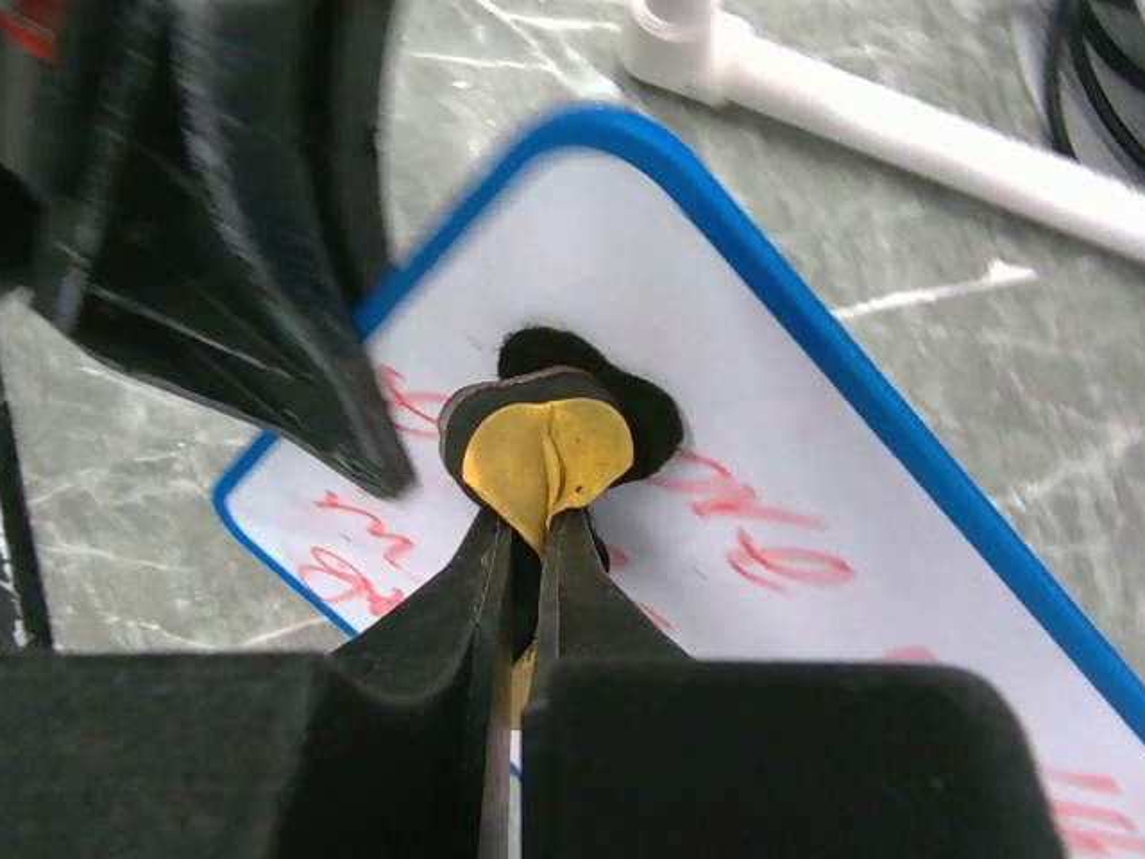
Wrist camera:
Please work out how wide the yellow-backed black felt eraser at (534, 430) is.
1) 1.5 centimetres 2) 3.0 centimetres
2
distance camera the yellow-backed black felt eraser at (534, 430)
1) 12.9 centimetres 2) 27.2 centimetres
1
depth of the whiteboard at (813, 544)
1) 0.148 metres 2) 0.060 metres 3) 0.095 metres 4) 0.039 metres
1
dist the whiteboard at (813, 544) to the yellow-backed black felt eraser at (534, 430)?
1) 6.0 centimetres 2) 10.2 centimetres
1
